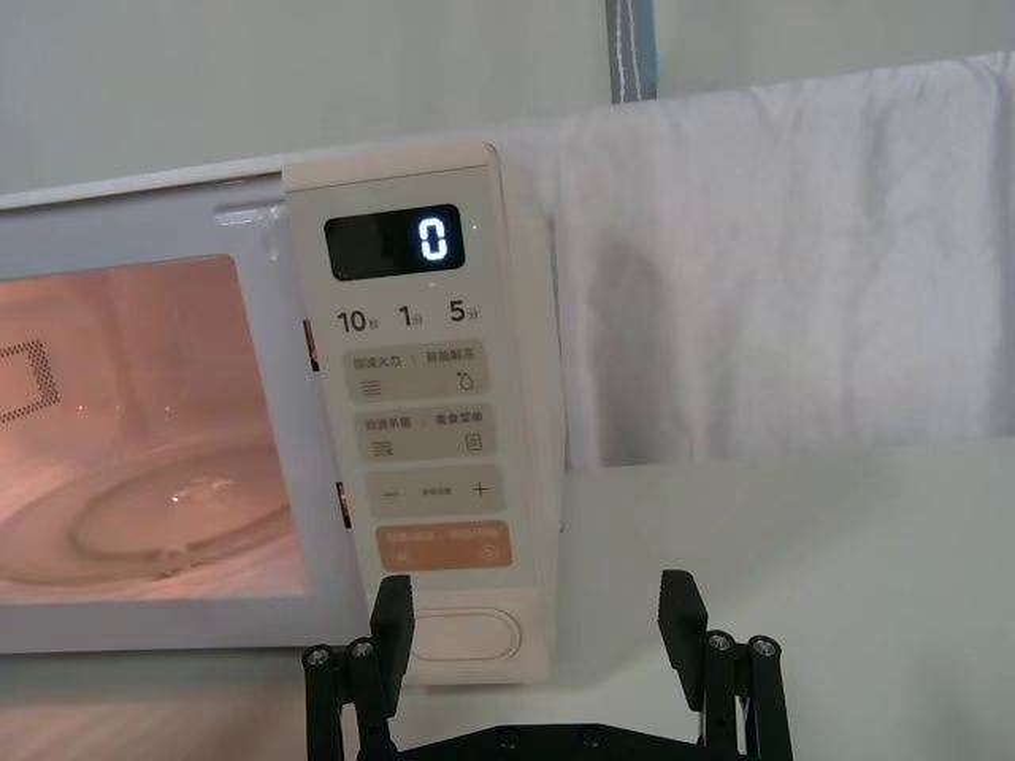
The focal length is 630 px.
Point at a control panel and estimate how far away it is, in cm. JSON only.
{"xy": [460, 633], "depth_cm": 28.4}
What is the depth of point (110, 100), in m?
0.753
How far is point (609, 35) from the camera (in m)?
0.662
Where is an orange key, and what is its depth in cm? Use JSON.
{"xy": [446, 549], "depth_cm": 27.1}
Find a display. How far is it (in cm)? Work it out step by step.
Location: (398, 243)
Edge pixels: (328, 251), (462, 235)
Size in pixels = √((462 - 328)² + (251 - 235)²) = 135 px
True size ≈ 5.2 cm
Depth = focal length · true size / size in pixels = 630 · 5.2 / 135 = 24.3 cm
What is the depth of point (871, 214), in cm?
53.7
